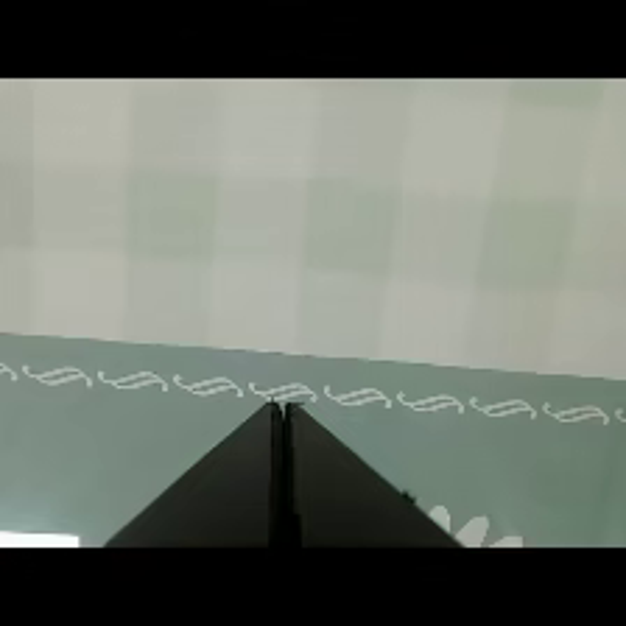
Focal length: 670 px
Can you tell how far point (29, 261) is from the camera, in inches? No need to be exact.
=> roughly 12 in
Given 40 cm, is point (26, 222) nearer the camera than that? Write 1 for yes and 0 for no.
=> 1
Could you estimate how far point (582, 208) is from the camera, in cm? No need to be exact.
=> roughly 30 cm
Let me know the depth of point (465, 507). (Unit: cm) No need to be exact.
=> roughly 33 cm
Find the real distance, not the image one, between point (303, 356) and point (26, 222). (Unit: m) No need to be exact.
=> roughly 0.14 m
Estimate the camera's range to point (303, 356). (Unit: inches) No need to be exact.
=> roughly 12 in
